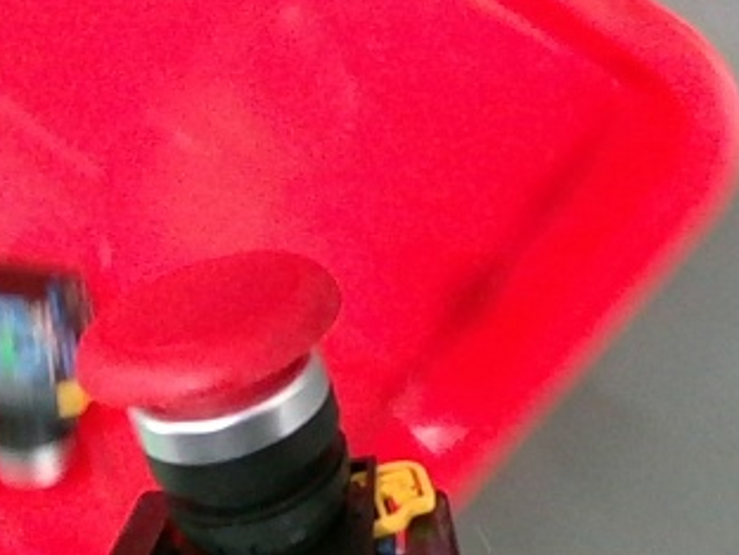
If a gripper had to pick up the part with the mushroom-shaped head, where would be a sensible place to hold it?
Around the black body, below the head
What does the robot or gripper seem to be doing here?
It seems to be picking up or sorting push-button parts at a red plastic bin or tray.
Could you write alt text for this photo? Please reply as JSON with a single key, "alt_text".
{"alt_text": "Close-up of a red mushroom-head push button with a silver collar and black body, in front of a bright red plastic surface with a rounded corner."}
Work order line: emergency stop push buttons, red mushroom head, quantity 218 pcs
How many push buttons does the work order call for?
218 pcs
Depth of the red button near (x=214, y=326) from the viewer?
5.1 inches
